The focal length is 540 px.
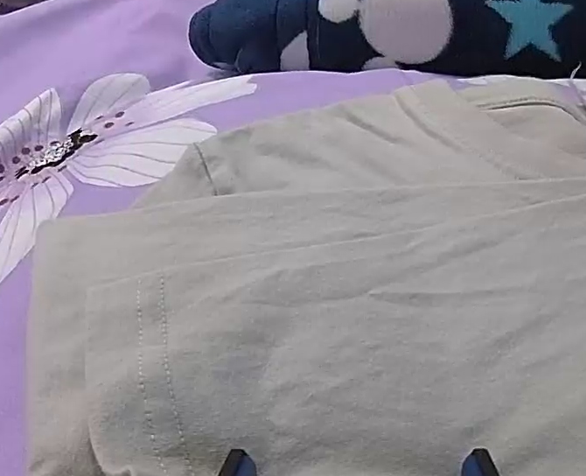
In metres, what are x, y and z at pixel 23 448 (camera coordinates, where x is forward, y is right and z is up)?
(0.130, -0.078, -0.055)

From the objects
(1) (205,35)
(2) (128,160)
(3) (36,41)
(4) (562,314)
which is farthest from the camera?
(3) (36,41)

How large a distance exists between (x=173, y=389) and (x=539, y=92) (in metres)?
0.200

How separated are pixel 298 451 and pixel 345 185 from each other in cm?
10.6

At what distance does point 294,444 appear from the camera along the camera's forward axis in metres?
0.110

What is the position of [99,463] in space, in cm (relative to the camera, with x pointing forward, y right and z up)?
(10.8, -4.5, -4.8)

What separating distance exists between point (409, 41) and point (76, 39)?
296 millimetres

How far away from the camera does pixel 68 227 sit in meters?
0.183

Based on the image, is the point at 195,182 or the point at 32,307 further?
the point at 195,182

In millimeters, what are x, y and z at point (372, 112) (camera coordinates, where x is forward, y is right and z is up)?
(230, 33, 55)

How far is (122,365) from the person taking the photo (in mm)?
127

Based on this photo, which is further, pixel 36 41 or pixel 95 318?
pixel 36 41

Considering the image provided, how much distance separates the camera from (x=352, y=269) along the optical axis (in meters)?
0.150

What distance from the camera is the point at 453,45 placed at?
0.321 meters

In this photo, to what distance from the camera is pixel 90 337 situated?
0.137 metres

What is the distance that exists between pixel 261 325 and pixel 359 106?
0.437 feet

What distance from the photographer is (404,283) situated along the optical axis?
0.144 metres

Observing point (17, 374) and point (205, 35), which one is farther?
point (205, 35)

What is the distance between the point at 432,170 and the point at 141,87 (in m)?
0.266

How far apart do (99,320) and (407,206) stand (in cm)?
10.3

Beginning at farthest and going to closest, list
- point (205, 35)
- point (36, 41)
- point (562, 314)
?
1. point (36, 41)
2. point (205, 35)
3. point (562, 314)

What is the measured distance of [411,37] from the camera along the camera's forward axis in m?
0.328

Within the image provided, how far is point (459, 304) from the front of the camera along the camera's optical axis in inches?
5.39
